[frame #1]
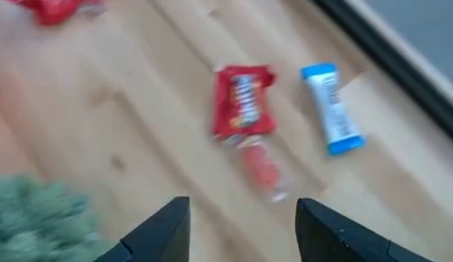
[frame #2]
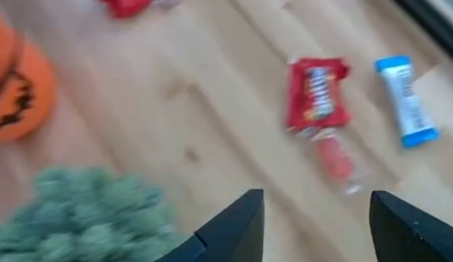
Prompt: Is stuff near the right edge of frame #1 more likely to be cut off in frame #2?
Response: Yes

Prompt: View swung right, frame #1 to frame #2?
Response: No

